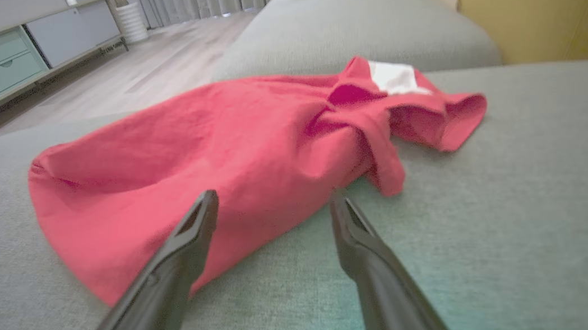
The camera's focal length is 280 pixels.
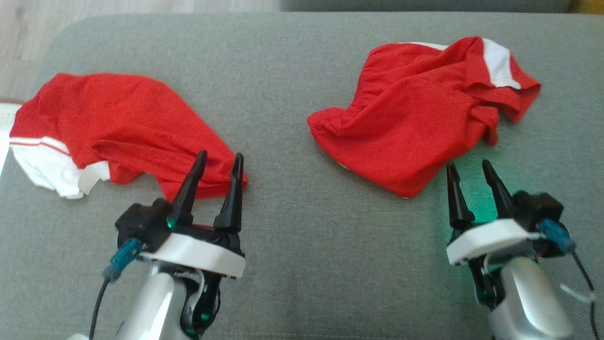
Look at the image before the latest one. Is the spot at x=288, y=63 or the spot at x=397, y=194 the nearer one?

spot at x=397, y=194

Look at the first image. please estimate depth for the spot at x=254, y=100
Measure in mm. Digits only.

176

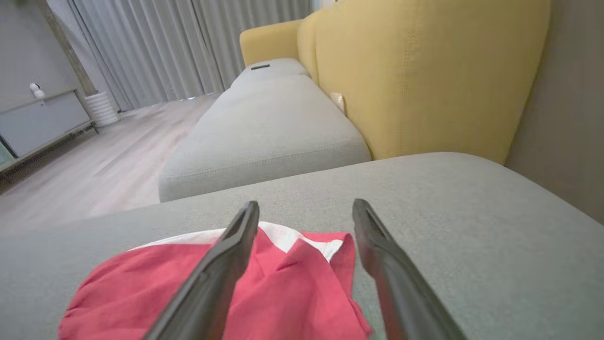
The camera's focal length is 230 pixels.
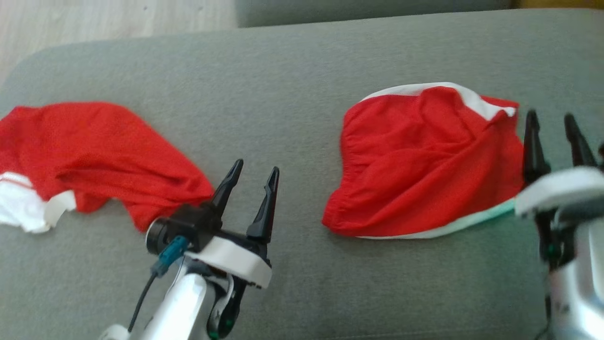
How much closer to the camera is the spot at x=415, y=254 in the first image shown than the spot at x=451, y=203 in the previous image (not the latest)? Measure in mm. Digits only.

147

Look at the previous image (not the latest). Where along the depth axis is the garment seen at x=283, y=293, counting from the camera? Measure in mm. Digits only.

171

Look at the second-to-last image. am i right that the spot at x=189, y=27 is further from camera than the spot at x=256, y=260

yes

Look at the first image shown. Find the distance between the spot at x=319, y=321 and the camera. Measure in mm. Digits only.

119

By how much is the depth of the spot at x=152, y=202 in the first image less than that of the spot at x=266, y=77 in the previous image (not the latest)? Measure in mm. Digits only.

1241

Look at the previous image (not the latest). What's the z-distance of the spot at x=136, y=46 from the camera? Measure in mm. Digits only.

2998

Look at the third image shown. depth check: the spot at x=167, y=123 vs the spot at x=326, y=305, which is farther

spot at x=167, y=123

